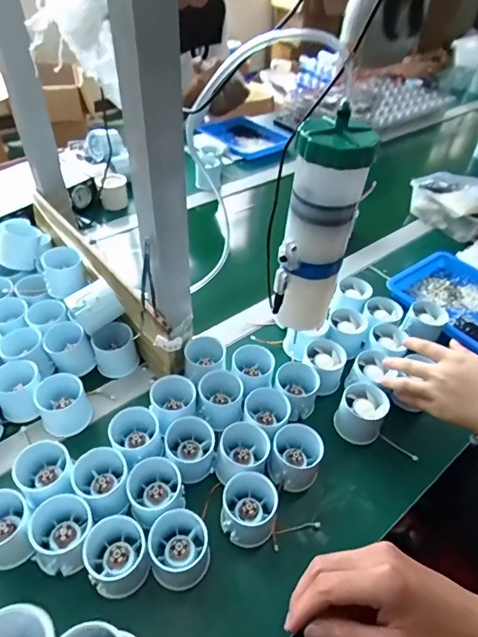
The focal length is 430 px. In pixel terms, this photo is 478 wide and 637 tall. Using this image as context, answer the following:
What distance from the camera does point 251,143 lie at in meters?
1.207

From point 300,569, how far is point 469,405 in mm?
229

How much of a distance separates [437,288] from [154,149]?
1.814 ft

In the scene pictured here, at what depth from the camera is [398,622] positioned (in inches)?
11.80

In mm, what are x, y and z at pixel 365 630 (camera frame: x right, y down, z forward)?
(92, 225, 309)

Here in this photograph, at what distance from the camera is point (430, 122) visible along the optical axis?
1.433 meters

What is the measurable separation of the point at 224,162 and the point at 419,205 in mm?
481

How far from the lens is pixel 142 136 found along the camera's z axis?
1.169 ft

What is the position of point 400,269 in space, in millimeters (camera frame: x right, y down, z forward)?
(403, -122, 1068)

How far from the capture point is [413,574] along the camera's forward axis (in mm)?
318

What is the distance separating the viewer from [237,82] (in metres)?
1.228

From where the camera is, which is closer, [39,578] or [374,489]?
[39,578]

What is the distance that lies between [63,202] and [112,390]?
1.147 ft

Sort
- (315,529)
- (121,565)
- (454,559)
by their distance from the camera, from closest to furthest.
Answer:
1. (121,565)
2. (315,529)
3. (454,559)

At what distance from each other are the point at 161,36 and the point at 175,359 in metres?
0.329

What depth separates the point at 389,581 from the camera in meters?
0.306

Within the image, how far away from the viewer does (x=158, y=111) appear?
1.142 ft

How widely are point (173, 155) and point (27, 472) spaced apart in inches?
13.88

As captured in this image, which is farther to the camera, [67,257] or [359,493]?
[67,257]

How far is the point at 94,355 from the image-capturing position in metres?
0.559

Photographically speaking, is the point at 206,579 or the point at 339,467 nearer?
the point at 206,579

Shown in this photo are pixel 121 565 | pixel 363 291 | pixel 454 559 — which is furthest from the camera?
pixel 454 559

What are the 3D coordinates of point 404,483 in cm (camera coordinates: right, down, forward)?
(18.7, 18.6, 48.3)
